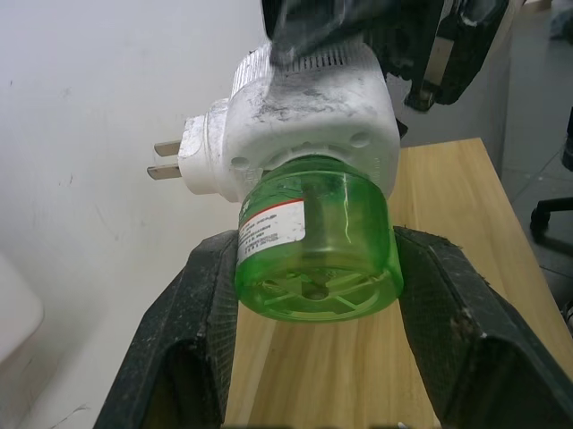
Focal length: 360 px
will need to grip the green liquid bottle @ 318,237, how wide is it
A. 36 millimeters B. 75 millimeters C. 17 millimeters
A. 36 millimeters
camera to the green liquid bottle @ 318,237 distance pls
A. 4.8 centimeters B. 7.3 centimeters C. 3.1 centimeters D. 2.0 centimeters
B. 7.3 centimeters
